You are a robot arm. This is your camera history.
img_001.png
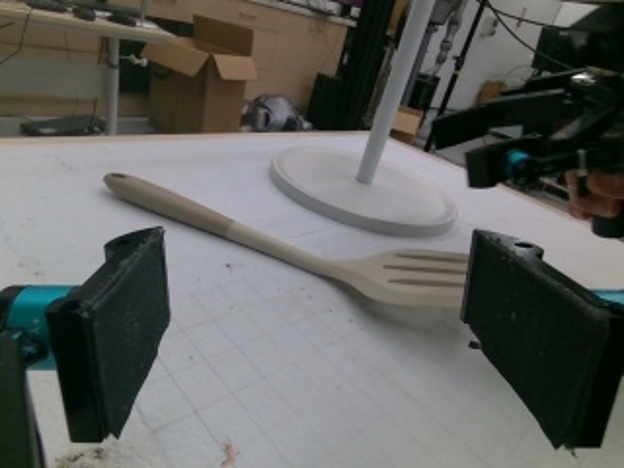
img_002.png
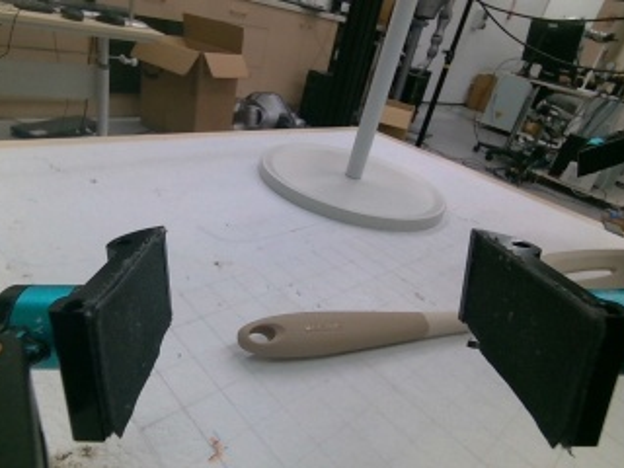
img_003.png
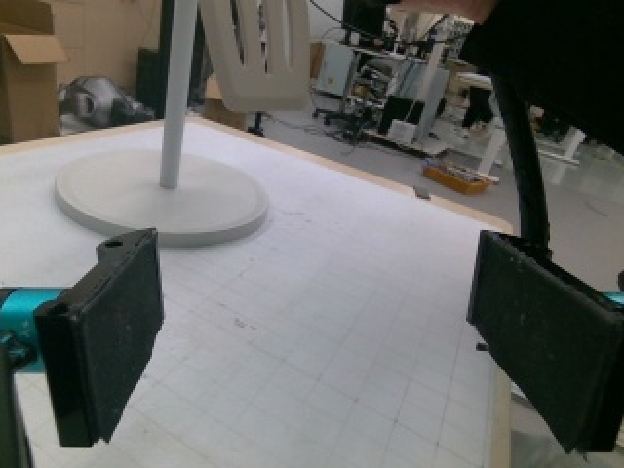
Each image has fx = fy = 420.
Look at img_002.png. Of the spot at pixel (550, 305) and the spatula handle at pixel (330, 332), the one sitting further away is the spatula handle at pixel (330, 332).
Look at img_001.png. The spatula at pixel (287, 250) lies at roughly 310 mm from the camera.
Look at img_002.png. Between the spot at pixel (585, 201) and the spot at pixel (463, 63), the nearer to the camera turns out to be the spot at pixel (585, 201).
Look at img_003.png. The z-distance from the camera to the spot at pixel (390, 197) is 572 mm.
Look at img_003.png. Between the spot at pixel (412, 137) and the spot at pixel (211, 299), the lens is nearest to the spot at pixel (211, 299).
